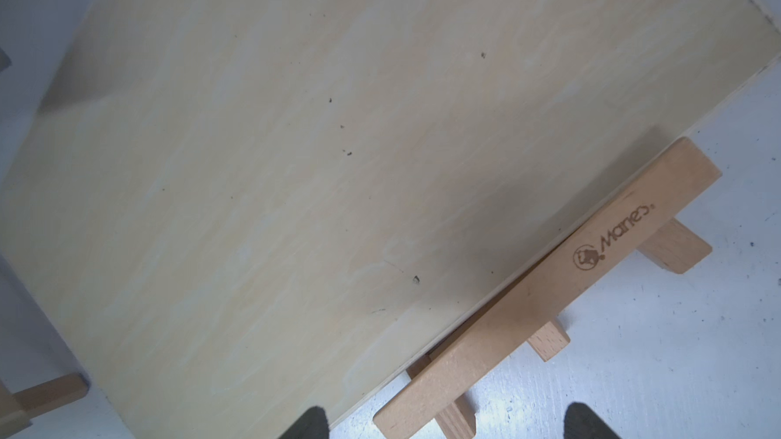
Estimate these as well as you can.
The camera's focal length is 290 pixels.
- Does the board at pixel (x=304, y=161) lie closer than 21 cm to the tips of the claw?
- yes
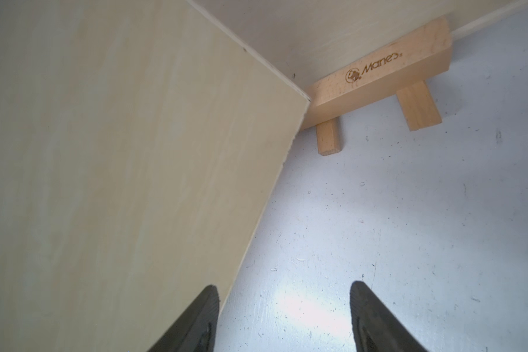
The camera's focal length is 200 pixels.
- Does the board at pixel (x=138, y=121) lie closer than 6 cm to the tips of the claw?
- no
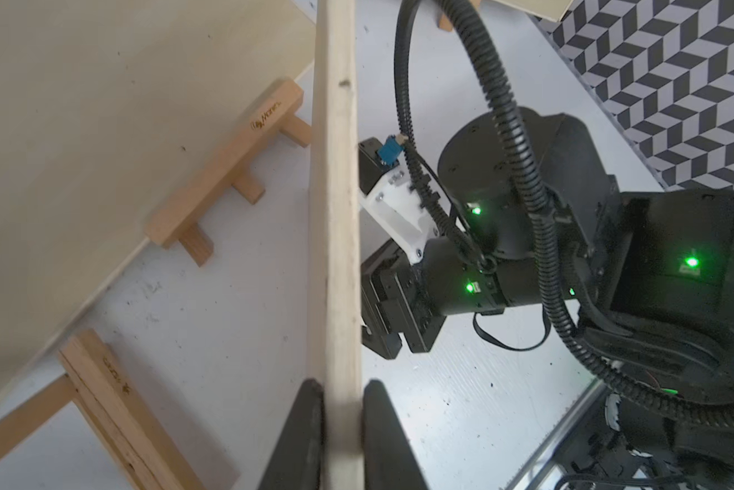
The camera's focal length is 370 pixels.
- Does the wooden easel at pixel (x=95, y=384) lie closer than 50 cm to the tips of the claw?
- yes
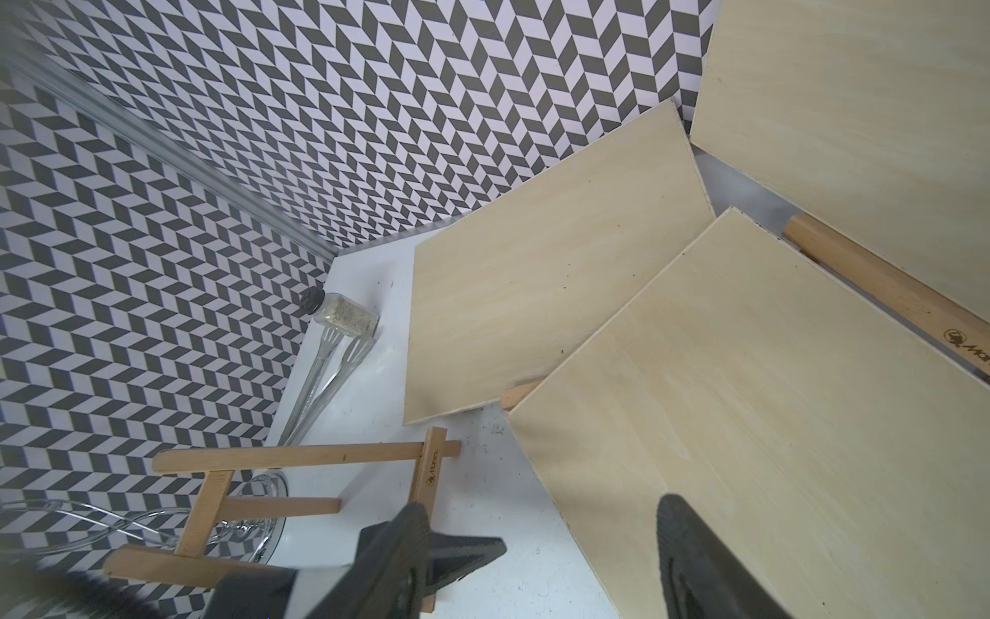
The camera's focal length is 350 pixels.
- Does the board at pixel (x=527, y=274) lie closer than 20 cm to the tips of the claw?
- no
